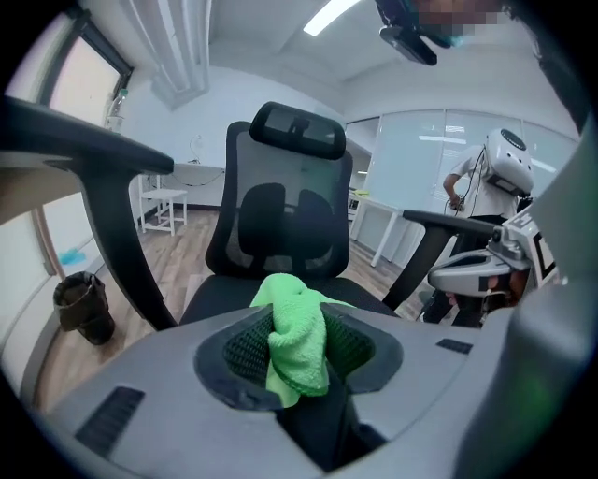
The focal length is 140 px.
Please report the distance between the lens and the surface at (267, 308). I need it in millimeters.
95 millimeters
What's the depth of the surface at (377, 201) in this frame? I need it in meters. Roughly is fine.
1.62 meters
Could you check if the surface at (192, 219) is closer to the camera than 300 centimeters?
yes
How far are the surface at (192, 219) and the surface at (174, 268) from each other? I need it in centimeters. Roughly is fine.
122 centimeters
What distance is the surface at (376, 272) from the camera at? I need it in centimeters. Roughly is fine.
155 centimeters
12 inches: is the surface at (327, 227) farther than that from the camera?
yes
